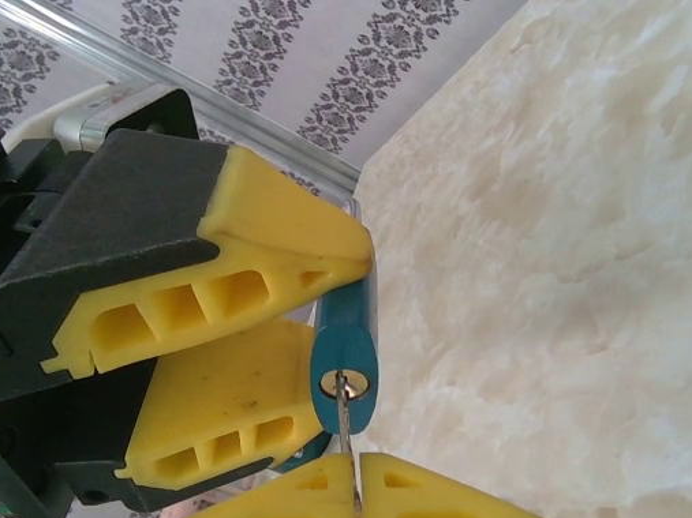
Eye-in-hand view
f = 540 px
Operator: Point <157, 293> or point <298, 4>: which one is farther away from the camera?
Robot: point <298, 4>
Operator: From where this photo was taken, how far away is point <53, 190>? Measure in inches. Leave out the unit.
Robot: 4.8
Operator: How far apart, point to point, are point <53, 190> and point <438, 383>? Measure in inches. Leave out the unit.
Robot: 10.5
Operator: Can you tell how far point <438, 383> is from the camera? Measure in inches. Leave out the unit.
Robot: 13.2
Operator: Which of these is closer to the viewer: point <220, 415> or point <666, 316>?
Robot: point <220, 415>
